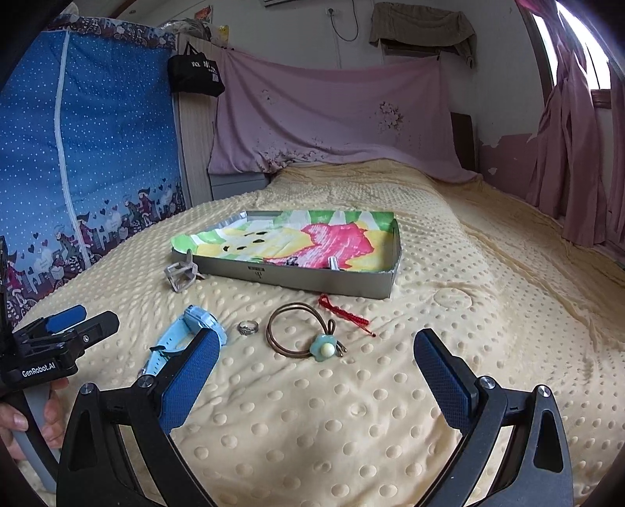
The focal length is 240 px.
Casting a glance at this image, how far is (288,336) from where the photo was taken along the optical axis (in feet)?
0.704

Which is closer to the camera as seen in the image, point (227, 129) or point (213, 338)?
point (213, 338)

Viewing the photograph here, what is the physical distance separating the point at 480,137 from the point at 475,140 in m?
0.049

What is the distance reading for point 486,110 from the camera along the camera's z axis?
1073 mm

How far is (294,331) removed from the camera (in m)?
0.220

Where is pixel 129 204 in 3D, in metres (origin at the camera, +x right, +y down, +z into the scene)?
(-0.833, -0.265, 0.824)

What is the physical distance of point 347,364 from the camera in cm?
18.2

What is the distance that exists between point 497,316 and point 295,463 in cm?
26.4

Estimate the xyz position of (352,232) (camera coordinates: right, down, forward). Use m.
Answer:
(0.073, -0.059, 0.456)

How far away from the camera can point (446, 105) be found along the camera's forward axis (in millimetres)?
1268

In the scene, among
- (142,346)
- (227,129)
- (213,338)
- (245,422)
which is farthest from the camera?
(227,129)

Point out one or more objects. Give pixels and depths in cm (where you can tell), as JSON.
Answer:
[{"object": "silver ring", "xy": [248, 328]}, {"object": "shallow grey tray", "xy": [313, 278], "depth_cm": 27.5}, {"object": "red cord bracelet", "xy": [343, 313]}, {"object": "cartoon-printed paper", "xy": [297, 242], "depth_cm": 43.8}, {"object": "pale green flower charm", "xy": [324, 347], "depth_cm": 18.9}, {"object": "brown hair tie", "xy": [301, 332]}]

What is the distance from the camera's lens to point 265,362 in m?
0.190

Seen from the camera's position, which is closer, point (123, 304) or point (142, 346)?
point (142, 346)

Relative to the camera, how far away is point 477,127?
1268 mm

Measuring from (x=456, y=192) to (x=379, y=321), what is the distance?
1.174m

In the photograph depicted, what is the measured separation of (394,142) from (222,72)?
1.448 m

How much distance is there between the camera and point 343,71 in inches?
53.57
